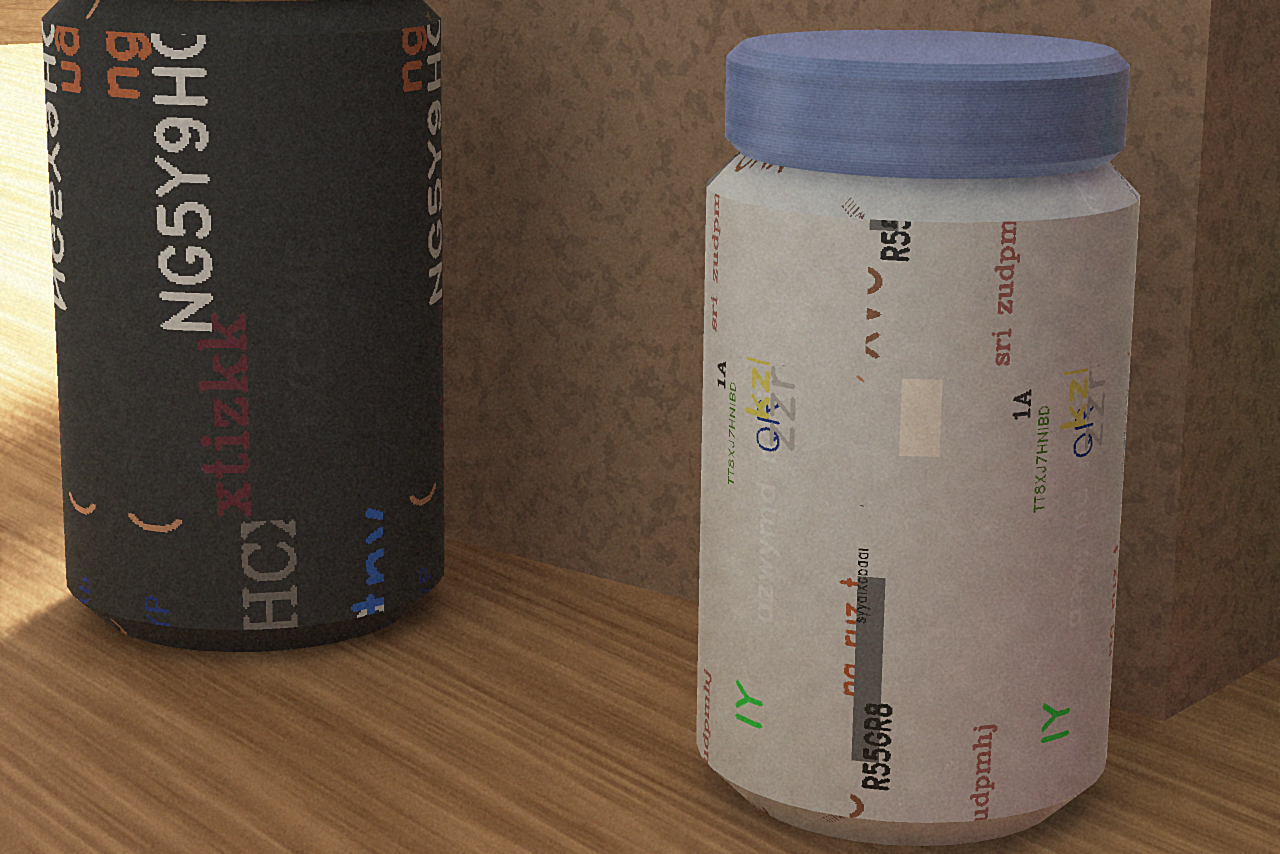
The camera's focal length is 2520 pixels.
> Please tell me the depth of the jar @ (914, 429) as seen from the camera. No need to be exact.
approx. 0.33 m
> depth of the point at (271, 4)
No need to be exact.
approx. 0.40 m
> Tell me which of the point at (749, 138) and the point at (299, 360) sits nearer to the lens.
the point at (749, 138)
> In this picture, how far from the camera is the point at (236, 467)? No need to be exact.
approx. 0.42 m
> The point at (142, 377) — depth? No need to be exact.
approx. 0.42 m
> From this vantage point, how far off is the point at (1031, 16)? No need to be exact.
approx. 0.40 m
